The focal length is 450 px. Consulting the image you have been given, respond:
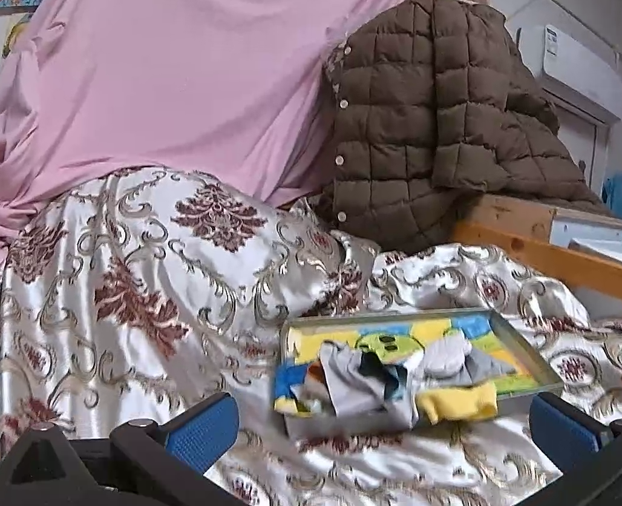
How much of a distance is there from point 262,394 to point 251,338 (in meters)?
0.151

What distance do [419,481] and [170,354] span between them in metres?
0.330

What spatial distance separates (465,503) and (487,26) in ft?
3.220

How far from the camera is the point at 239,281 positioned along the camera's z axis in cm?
69.6

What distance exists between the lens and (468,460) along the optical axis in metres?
0.413

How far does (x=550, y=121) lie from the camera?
3.480ft

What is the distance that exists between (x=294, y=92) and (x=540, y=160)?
674 millimetres

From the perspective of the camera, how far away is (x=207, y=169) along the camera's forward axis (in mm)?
1107

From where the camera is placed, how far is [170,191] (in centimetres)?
80.9

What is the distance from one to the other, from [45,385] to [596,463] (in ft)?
1.548

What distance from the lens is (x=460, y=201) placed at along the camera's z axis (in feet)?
3.111

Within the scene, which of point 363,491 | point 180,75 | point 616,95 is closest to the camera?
point 363,491

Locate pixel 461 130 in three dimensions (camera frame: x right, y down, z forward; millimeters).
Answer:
(304, -259, 884)

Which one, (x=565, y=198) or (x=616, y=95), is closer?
(x=565, y=198)

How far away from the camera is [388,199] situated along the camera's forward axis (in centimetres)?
98.3

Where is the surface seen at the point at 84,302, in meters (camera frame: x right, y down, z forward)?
(-0.298, 0.057, 0.539)

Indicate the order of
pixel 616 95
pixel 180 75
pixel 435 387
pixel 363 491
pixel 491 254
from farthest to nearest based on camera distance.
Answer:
pixel 616 95, pixel 180 75, pixel 491 254, pixel 435 387, pixel 363 491

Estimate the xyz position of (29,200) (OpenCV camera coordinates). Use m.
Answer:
(-0.540, -0.108, 0.742)

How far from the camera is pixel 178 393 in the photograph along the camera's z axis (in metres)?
0.414

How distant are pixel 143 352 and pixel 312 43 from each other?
101.6 centimetres

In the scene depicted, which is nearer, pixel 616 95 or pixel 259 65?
pixel 259 65

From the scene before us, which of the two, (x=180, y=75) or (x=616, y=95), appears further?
(x=616, y=95)

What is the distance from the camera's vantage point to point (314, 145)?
4.229 ft
